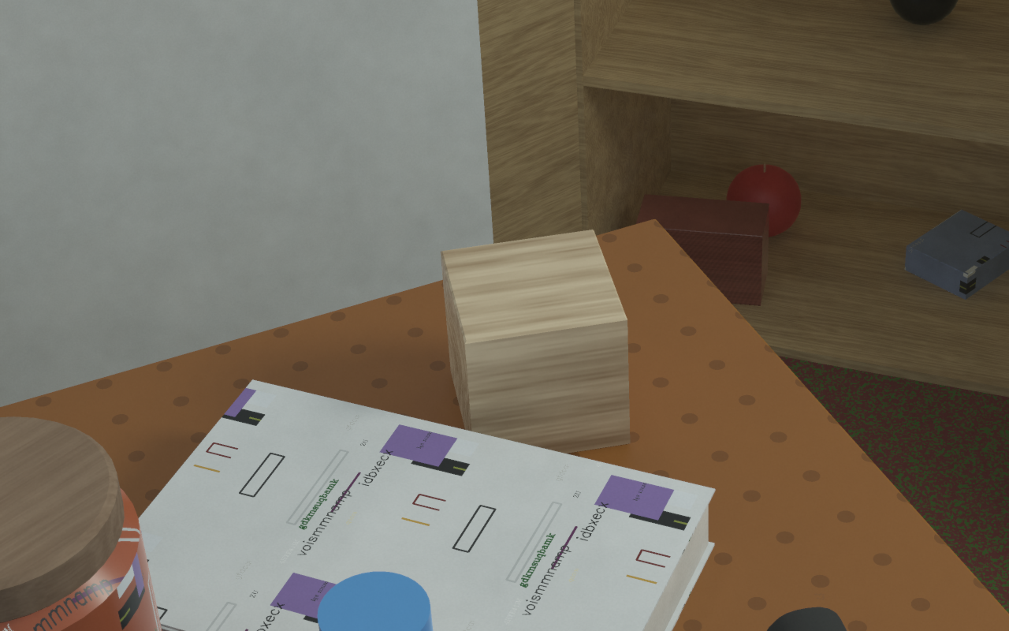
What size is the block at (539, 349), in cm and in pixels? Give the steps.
True span ≈ 8.3 cm
Opposite edges: (523, 239), (554, 450)
Apparent span = √((554 − 523)² + (450 − 239)²) = 213 px
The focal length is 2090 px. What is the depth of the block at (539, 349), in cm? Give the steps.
Depth = focal length × true span ÷ apparent span = 2090 × 8.3 ÷ 213 = 81.4 cm
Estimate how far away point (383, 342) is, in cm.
86.6
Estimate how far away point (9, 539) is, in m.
0.555
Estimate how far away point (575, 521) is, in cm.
73.2
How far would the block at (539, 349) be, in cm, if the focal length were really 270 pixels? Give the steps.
Depth = focal length × true span ÷ apparent span = 270 × 8.3 ÷ 213 = 10.5 cm
